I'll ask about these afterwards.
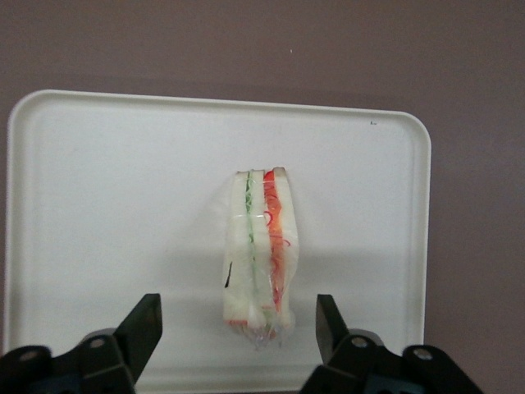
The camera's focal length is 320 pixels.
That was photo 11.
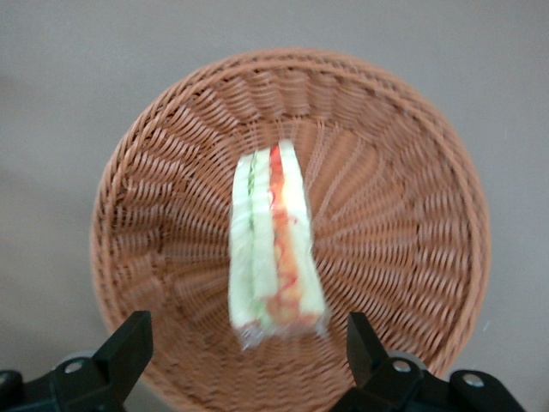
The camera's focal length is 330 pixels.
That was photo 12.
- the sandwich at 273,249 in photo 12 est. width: 0.050 m.
